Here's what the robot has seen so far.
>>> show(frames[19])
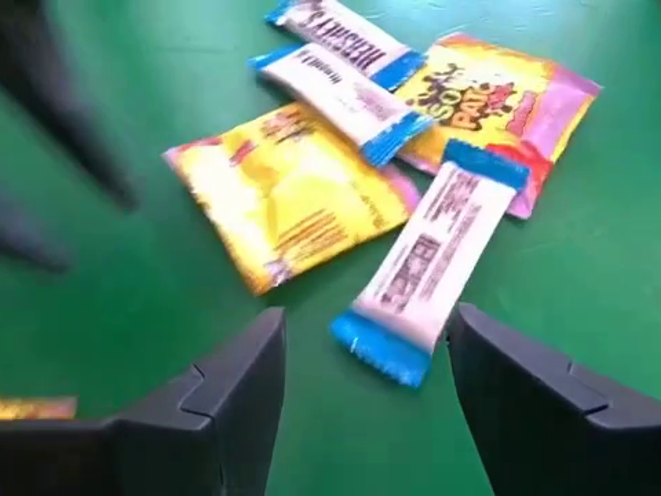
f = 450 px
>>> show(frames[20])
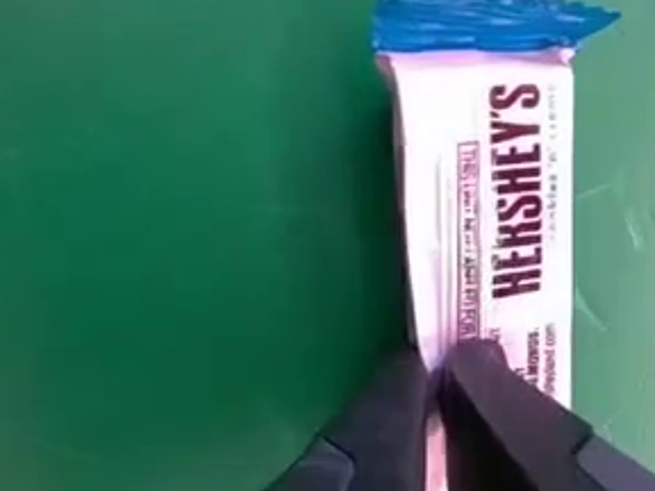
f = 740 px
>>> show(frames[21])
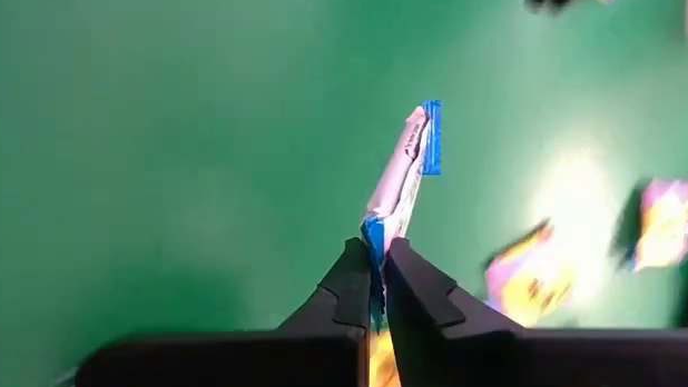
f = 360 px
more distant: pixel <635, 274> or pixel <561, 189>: Pixel <635, 274>.
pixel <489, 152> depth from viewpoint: 284 millimeters.
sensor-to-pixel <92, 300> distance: 205 millimeters.
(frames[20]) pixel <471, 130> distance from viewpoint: 96 millimeters.
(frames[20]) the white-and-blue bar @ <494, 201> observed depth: 99 millimeters.
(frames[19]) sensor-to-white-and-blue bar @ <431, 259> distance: 153 millimeters.
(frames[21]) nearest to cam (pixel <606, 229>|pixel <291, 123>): Pixel <291, 123>.
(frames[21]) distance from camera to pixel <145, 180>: 203 millimeters.
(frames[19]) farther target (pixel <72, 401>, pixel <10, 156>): Pixel <10, 156>.
